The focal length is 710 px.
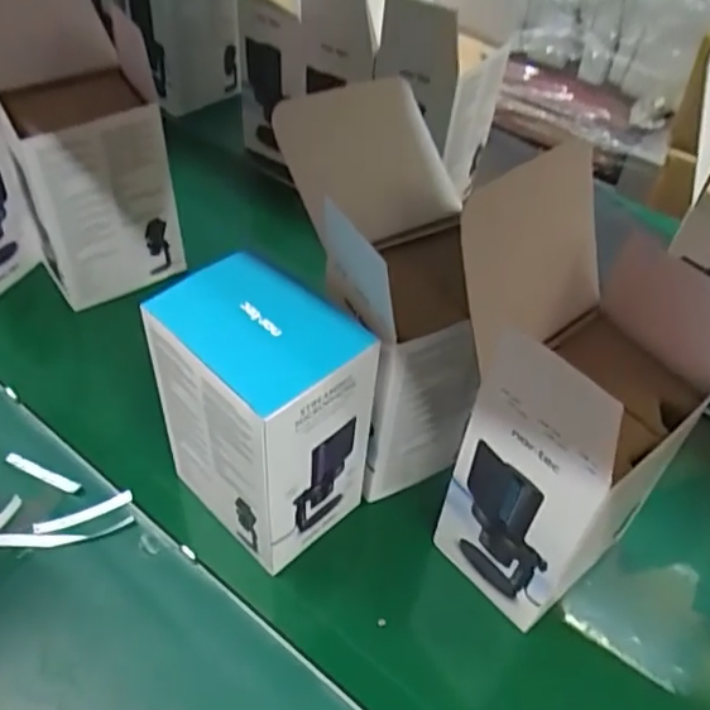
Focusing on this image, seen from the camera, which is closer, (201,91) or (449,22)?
(449,22)

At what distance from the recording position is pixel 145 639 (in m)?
0.59

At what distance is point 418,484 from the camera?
73.9cm

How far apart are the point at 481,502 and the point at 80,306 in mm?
554

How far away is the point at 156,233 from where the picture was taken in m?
0.85

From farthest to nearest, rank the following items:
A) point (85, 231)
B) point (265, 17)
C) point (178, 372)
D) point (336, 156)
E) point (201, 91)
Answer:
point (201, 91) → point (265, 17) → point (85, 231) → point (336, 156) → point (178, 372)

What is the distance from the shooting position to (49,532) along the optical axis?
0.64 metres

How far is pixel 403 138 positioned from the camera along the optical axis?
0.57 metres

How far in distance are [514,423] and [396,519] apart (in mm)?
320

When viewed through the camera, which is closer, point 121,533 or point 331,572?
point 121,533

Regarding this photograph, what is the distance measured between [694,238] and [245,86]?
0.70 m

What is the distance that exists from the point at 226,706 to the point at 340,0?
28.63 inches

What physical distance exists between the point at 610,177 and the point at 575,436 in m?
1.10

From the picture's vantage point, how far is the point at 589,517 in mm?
482

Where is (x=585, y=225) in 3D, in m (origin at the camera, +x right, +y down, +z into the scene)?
(0.153, -0.086, 0.468)

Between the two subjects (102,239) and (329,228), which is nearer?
(329,228)

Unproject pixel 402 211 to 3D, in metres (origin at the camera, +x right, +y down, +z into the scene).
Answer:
(0.043, -0.129, 0.635)

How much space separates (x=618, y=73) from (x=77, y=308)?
3.929 feet

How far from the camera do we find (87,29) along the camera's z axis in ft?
2.67

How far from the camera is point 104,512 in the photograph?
2.194 ft

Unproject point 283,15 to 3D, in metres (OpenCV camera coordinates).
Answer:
(-0.089, -0.422, 0.879)

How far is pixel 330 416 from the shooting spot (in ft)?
1.75

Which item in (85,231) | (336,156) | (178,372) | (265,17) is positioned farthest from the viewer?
(265,17)
